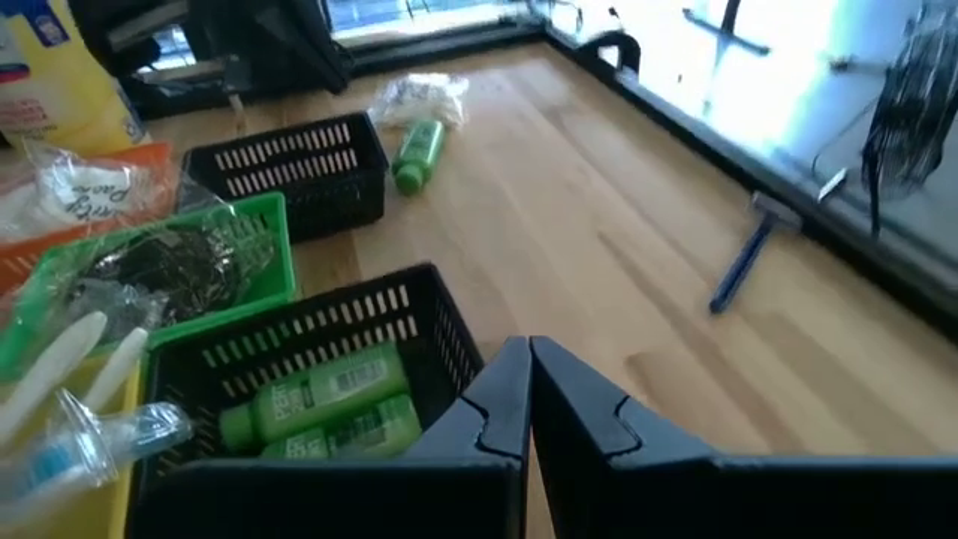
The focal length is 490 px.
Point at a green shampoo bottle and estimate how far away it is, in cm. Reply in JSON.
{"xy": [310, 399], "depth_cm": 25.3}
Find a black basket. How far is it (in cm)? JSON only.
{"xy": [318, 162], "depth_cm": 44.4}
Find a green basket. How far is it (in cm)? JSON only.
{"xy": [250, 306], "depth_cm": 26.2}
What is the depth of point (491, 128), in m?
0.512
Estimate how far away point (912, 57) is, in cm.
140.7
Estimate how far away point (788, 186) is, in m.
0.376
